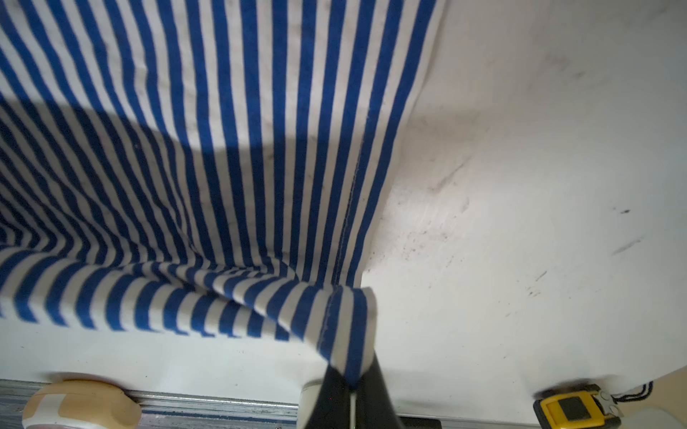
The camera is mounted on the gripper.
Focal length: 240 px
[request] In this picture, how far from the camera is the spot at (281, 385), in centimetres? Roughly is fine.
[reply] 28 centimetres
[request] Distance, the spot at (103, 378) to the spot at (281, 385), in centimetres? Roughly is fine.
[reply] 21 centimetres
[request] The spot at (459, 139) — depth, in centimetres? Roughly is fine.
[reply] 10 centimetres
